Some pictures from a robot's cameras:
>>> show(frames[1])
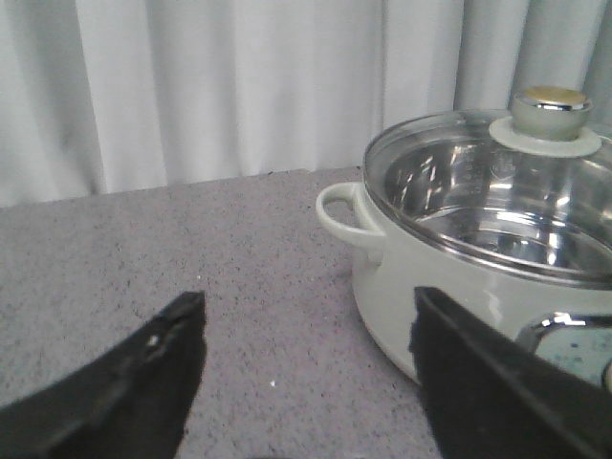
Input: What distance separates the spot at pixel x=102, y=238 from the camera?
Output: roughly 0.529 metres
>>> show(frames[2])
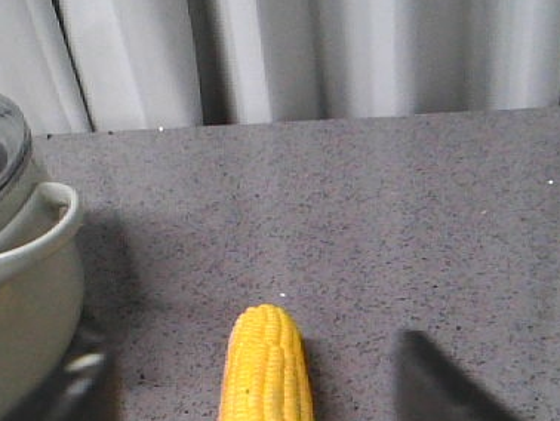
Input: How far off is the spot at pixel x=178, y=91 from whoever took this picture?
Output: roughly 0.689 metres
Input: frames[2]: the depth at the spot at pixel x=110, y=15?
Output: roughly 0.648 metres
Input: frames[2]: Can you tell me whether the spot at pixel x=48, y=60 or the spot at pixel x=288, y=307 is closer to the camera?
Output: the spot at pixel x=288, y=307
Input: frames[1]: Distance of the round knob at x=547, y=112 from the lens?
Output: roughly 0.299 metres
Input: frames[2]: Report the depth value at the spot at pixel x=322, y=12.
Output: roughly 0.661 metres
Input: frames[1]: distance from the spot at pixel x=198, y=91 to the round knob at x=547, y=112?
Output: roughly 0.417 metres
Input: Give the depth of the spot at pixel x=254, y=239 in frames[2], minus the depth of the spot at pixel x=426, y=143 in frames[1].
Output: 0.114 metres
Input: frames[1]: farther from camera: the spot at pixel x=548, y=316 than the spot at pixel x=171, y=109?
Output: no
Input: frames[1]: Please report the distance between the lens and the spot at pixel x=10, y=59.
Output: roughly 0.518 metres
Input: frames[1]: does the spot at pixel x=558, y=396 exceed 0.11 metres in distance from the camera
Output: no
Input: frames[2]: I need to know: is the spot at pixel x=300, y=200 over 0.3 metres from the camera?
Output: yes
